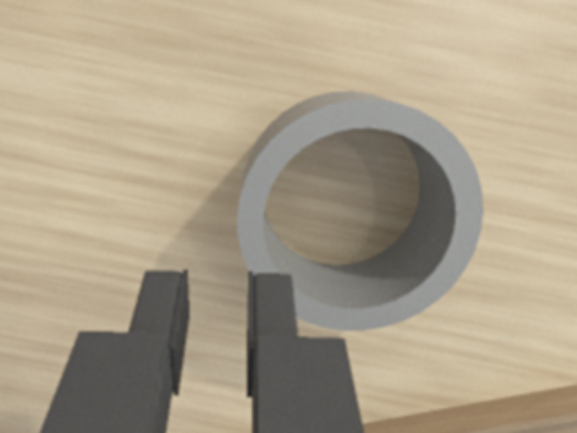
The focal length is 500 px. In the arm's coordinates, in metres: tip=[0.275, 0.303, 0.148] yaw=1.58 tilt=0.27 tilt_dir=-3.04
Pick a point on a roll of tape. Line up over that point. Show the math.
Roll of tape: pixel (401, 263)
Going straight down, the gripper lands at: (233, 210)
Error right in the image ≈ 0.079 m
Error up in the image ≈ -0.016 m
Image right, in the arm's axes = (cos(yaw), sin(yaw)) = (cos(1.58), sin(1.58)) = (-0.009, 1.000)
Image up, in the arm's axes = (-sin(yaw), cos(yaw)) = (-1.000, -0.009)
Move = error right * image right + error up * image up = 0.079 * (-0.009, 1.000) + (-0.016) * (-1.000, -0.009) = (0.015, 0.079) m
Target = tip + move = (0.275, 0.303) + (0.015, 0.079) = (0.290, 0.382) m
Length of the move = sqrt(0.015^2 + 0.079^2) = 0.080 m
Lined up already (within 0.02 m)? 0.080 >= 0.02, so no
